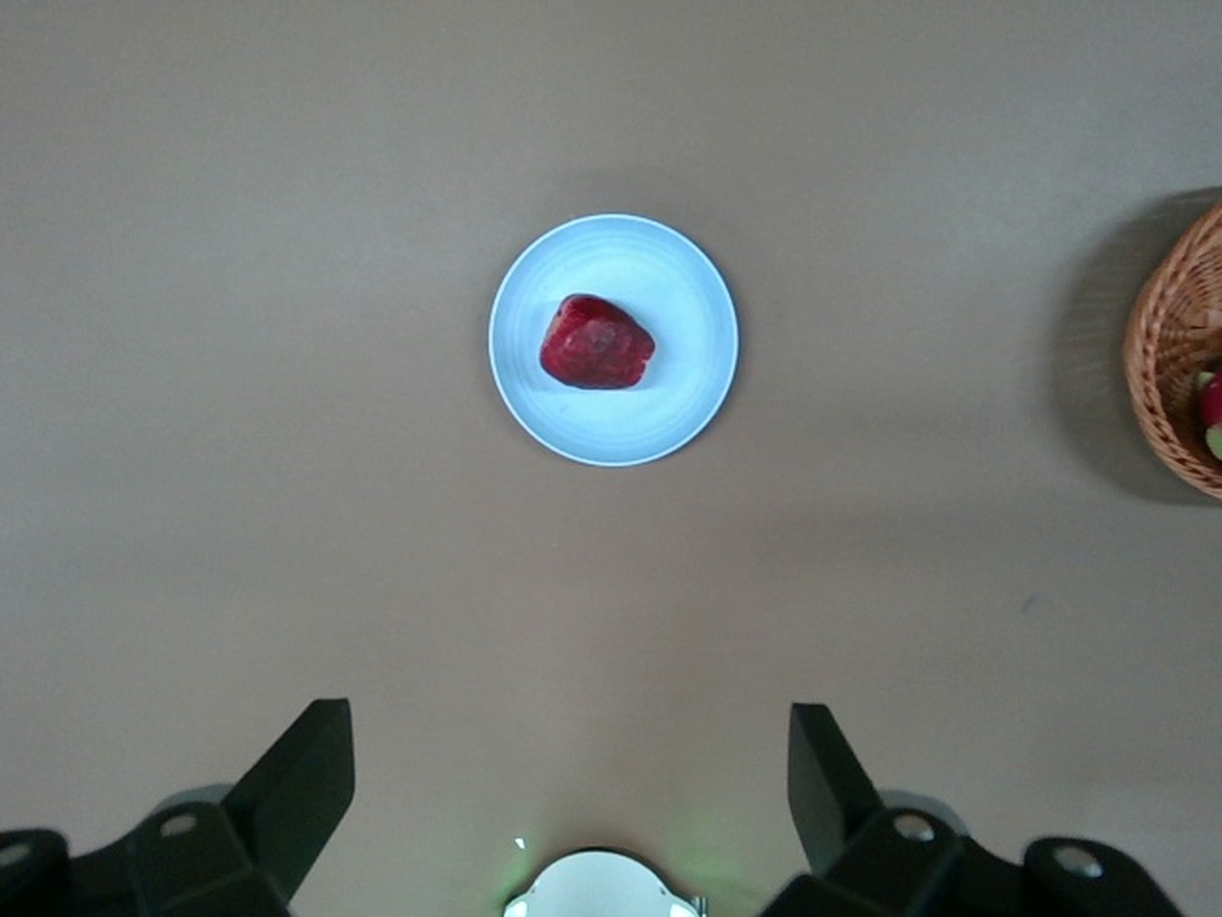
how wide would u say the apple is
Use cm.
8.0

Can you tell how far the apple is from the camera? Use cm.
54.8

So how far away from us is the blue plate in this picture? Use cm.
61.1

